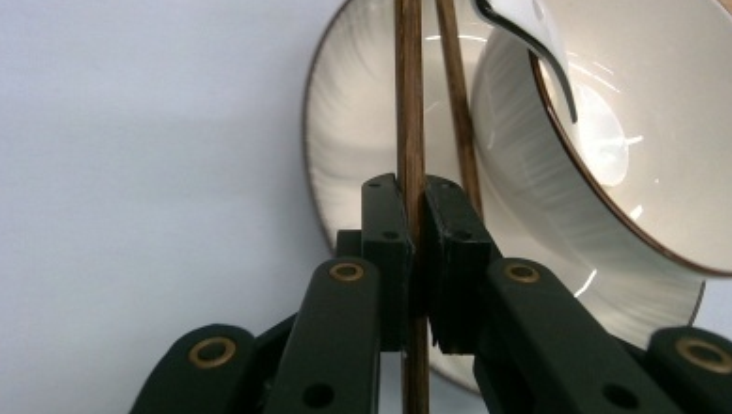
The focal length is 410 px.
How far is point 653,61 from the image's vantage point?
0.17 meters

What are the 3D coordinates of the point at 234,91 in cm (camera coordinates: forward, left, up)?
(16.0, 5.2, 4.5)

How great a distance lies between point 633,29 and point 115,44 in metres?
0.20

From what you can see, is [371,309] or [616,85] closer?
[371,309]

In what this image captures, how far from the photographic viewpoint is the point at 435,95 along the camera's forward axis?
179mm

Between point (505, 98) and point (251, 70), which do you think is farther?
point (251, 70)

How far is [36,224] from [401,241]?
121mm

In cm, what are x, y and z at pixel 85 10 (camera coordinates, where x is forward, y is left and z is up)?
(15.0, 10.4, 7.3)

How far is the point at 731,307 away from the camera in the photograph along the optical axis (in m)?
0.22

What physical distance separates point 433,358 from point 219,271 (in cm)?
7.8

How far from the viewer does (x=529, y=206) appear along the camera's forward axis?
0.13 metres

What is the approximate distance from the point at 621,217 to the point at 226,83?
14.2cm

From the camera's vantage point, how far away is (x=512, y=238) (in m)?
0.17

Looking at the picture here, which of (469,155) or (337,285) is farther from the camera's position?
(469,155)

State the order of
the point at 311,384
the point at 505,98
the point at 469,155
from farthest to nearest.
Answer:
the point at 469,155 > the point at 505,98 > the point at 311,384

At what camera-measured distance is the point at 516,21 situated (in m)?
0.09

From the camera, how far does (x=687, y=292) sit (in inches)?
6.60

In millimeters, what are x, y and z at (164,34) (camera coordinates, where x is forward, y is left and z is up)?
(157, 78, 67)

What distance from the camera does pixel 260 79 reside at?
16.4 cm

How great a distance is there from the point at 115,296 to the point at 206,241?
32 mm

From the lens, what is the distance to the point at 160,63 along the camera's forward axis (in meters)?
0.15

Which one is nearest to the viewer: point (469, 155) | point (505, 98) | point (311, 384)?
point (311, 384)

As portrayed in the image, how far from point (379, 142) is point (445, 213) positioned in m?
0.08
